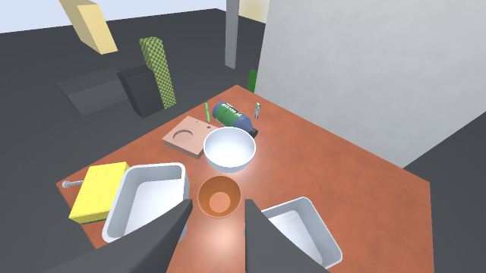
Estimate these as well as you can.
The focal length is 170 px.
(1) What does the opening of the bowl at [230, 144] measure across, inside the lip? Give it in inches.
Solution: 4.9 inches
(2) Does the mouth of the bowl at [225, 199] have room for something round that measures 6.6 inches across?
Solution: Nope
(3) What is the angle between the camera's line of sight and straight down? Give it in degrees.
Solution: 44 deg
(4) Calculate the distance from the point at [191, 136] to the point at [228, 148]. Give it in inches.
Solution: 4.6 inches
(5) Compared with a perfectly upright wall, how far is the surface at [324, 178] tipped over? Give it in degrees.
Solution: 90 deg
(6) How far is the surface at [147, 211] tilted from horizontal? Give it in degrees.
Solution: 0 deg
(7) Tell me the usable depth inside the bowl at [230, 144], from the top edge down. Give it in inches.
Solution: 2.4 inches
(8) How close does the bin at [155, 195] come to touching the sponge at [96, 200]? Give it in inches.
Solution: 0.4 inches
